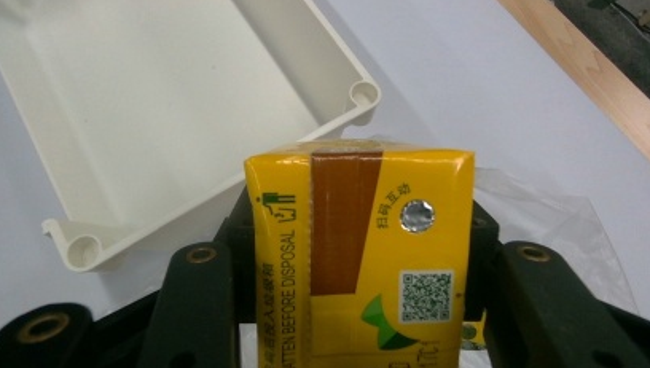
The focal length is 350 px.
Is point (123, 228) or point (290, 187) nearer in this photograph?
point (290, 187)

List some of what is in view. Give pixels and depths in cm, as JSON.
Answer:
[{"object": "yellow drink carton", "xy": [381, 258], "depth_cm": 7.1}, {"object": "tray", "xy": [152, 99], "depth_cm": 28.4}]

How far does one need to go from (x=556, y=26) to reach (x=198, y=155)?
1.203ft

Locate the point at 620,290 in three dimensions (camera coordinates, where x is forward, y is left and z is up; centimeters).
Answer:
(20.8, -18.0, -6.5)

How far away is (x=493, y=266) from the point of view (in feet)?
0.255

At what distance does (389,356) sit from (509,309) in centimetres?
2.6

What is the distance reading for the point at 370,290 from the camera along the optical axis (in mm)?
72

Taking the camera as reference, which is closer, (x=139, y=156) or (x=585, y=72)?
(x=139, y=156)

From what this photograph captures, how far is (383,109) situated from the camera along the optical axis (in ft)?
0.958

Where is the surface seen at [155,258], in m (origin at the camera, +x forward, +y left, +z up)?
(0.246, 0.121, -0.053)

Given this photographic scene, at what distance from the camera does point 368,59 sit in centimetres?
30.7

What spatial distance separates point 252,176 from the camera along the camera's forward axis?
2.76 inches

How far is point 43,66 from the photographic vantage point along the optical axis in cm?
28.9

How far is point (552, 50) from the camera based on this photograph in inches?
13.27

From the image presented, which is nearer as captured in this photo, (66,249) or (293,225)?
(293,225)

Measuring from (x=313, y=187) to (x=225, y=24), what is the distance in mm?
290

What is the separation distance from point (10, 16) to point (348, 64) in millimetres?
294

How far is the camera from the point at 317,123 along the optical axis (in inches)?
11.04
